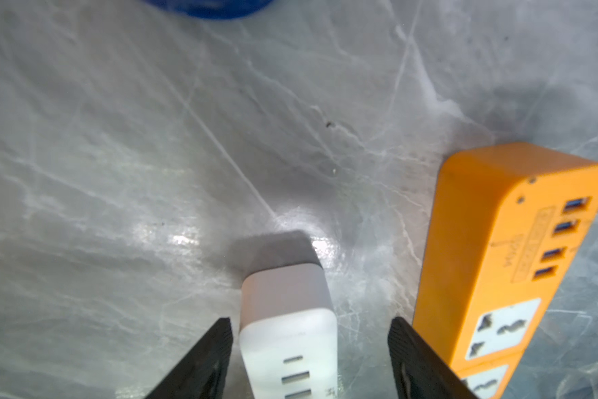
Gripper needs to face the orange power strip @ (505, 248). What's the shift across and up/down?
Answer:
Approximately 7.4 cm right and 3.3 cm up.
I'm trying to aim at the white power strip @ (290, 318) — tell me the sideways and up/down shift.
Answer:
The move is 0.9 cm left and 1.1 cm up.
From the camera, how far is the white power strip @ (290, 318)?
Answer:
About 8.8 cm.
The orange power strip @ (505, 248) — how far ahead of the fingertips along the approach axis?
Answer:
0.8 cm or so.
